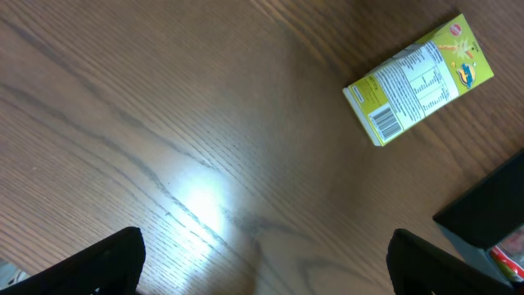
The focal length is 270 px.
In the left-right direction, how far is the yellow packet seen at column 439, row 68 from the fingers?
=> 0.191 m to the right.
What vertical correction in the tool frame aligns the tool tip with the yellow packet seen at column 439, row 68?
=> 0.024 m up.
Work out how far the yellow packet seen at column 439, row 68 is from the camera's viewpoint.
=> 0.287 m.
